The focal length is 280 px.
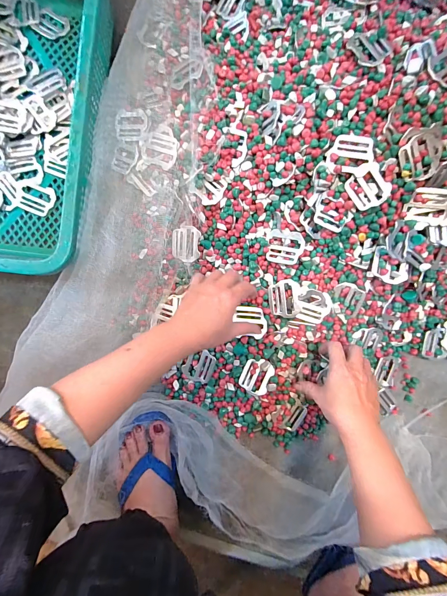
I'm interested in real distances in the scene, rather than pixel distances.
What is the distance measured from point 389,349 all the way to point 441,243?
0.621ft

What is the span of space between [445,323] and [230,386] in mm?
388

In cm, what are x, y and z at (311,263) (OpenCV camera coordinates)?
(13.4, -5.3, 43.0)

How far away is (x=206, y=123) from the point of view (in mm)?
416

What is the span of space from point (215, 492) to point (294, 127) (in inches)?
21.13

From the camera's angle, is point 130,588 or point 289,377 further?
point 289,377

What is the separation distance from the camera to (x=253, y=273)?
1.456 feet

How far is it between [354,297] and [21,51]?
2.192ft

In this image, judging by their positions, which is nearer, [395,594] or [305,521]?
[395,594]

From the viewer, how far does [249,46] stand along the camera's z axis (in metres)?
0.424

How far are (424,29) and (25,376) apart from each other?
2.399 feet

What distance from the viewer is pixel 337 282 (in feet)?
1.415

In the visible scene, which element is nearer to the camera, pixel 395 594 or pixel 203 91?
pixel 395 594

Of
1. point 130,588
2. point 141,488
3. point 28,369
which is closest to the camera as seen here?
point 130,588

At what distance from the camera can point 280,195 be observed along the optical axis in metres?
0.419

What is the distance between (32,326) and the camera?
39.3 centimetres

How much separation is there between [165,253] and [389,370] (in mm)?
432

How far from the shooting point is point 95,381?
279mm

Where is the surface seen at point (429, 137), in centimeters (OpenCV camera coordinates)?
(27.4, -21.3, 37.5)

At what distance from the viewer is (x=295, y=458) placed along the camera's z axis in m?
0.493

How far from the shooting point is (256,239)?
436 millimetres

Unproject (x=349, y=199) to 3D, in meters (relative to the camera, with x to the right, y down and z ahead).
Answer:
(0.175, -0.136, 0.391)

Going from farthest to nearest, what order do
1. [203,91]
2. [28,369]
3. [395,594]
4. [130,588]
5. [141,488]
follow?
[141,488], [203,91], [28,369], [395,594], [130,588]
